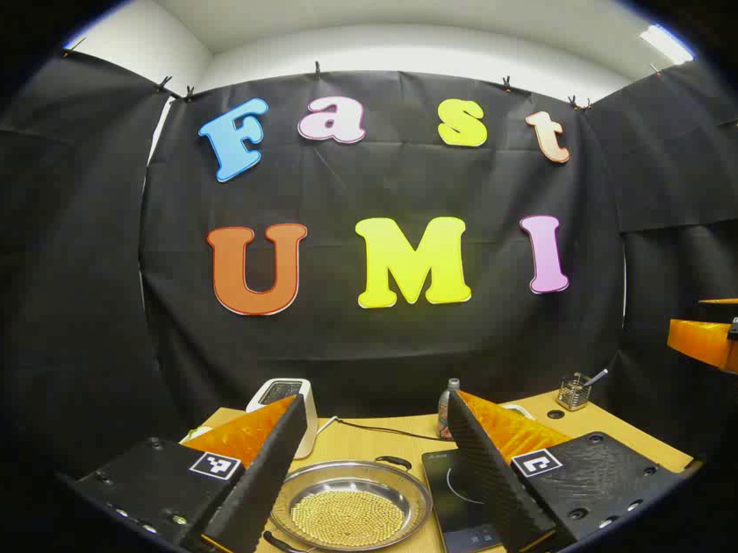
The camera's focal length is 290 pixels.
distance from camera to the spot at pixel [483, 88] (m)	0.74
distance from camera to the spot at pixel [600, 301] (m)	0.66
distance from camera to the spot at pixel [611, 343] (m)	0.63
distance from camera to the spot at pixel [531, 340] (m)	0.74
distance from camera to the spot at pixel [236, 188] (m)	0.74
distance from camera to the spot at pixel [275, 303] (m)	0.73
